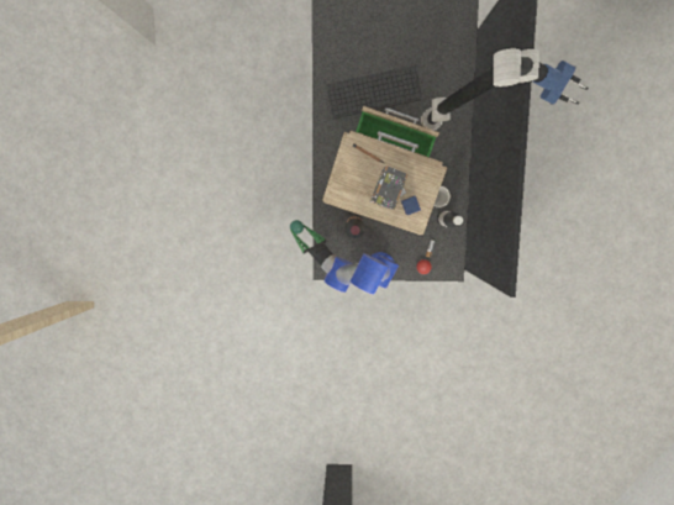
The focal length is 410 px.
The box seen at <389, 188> has a depth from the camera of 1.07 m.
The spot at <393, 351> has a depth from the camera of 2.46 m.
The spot at <341, 115> has a depth from the camera of 1.63 m.
The spot at <537, 216> has a depth from the camera of 2.34 m.
The spot at <625, 78> has a depth from the camera of 2.23 m.
The spot at <451, 4> has a depth from the camera of 1.58 m.
The depth at the spot at <358, 63> is 1.62 m.
From where the picture was taken, the spot at <330, 96> is about 1.62 m away.
